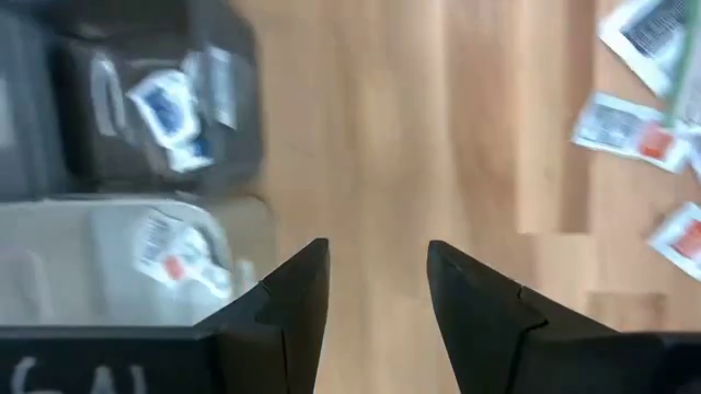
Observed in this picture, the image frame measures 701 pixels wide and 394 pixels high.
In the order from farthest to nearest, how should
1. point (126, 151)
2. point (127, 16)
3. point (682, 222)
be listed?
point (126, 151) → point (127, 16) → point (682, 222)

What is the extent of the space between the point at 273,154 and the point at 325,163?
0.142 ft

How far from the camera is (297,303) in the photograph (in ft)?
0.218

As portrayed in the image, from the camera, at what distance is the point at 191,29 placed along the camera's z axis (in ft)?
0.889

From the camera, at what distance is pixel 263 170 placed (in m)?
0.280

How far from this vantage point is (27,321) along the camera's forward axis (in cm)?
27.5

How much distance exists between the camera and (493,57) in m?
0.229

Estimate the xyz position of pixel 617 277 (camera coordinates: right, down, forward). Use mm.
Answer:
(175, 51, 232)

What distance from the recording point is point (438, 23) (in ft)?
0.768

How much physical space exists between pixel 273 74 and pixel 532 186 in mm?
201

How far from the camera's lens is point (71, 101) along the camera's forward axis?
0.303 meters

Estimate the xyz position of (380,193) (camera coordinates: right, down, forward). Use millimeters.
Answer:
(20, -5, 261)

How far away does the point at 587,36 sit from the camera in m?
0.215

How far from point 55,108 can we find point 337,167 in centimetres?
24.4

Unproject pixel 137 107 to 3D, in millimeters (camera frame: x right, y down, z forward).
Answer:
(-181, -77, 295)

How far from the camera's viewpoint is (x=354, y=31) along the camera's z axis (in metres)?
0.248

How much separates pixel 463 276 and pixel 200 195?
250mm

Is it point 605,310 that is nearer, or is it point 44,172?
point 605,310

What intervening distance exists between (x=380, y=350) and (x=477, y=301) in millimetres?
228

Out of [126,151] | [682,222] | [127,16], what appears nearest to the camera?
[682,222]

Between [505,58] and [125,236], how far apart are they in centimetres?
34.0

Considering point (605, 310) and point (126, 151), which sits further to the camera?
point (126, 151)
